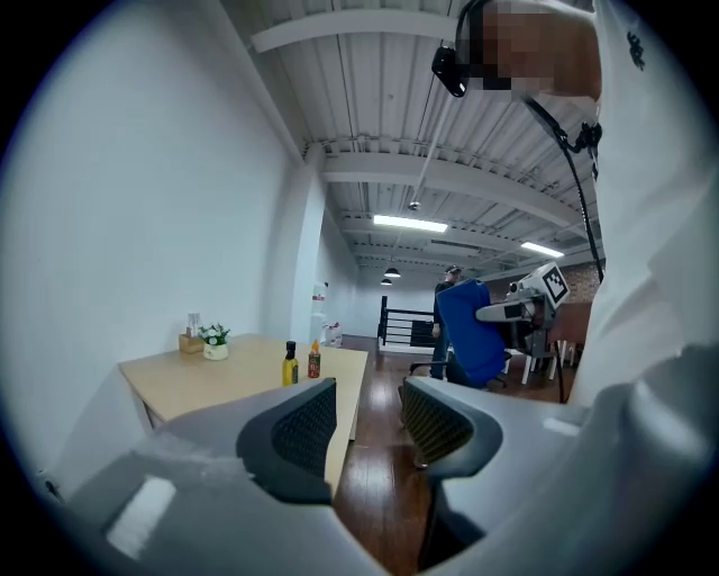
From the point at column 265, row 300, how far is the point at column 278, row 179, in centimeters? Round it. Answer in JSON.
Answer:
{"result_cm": 116}
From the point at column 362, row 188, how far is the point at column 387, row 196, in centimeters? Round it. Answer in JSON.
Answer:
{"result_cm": 45}
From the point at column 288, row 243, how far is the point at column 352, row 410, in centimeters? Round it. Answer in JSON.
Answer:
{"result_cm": 154}
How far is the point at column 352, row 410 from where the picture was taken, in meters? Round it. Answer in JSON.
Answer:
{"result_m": 0.47}
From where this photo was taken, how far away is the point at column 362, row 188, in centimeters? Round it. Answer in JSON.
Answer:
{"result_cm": 253}
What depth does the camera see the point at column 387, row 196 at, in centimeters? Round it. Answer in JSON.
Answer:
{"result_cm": 267}
